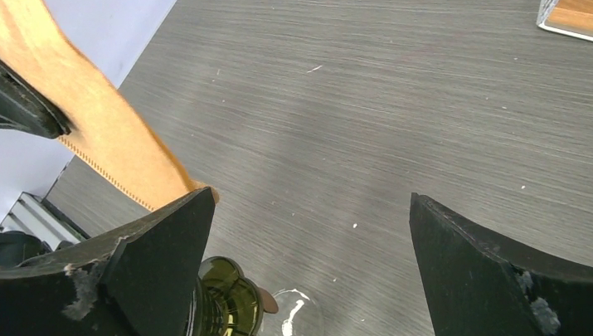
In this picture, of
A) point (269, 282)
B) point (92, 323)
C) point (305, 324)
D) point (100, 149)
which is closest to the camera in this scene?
point (92, 323)

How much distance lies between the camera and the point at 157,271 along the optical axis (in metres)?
0.10

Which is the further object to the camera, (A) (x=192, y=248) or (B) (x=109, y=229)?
(B) (x=109, y=229)

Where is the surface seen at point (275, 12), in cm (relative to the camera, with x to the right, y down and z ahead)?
(-3.4, -26.4, 60.6)

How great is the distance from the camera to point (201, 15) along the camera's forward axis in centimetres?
70.7

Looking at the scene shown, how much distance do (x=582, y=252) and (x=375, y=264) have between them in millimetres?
185

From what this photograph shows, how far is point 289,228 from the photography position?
43.7cm

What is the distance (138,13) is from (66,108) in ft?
2.43

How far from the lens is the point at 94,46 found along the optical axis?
2.433ft

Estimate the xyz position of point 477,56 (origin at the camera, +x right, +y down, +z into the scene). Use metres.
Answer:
(0.214, -0.132, 0.408)

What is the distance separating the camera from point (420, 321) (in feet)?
1.10

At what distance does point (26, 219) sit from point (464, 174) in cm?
76.4

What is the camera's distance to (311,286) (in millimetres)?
397

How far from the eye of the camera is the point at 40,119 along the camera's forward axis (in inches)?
6.30

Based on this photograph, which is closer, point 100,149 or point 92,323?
point 92,323

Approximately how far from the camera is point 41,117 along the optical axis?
0.16 meters

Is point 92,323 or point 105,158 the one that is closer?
point 92,323

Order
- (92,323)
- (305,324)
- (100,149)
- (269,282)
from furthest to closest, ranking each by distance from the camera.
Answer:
(269,282) > (305,324) > (100,149) > (92,323)

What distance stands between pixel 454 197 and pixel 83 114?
0.33 metres

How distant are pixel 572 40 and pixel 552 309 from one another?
43.0 centimetres

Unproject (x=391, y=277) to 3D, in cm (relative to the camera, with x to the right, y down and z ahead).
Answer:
(9.7, 11.1, 36.2)

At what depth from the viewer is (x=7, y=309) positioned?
0.06 m

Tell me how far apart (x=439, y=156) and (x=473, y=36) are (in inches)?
6.43
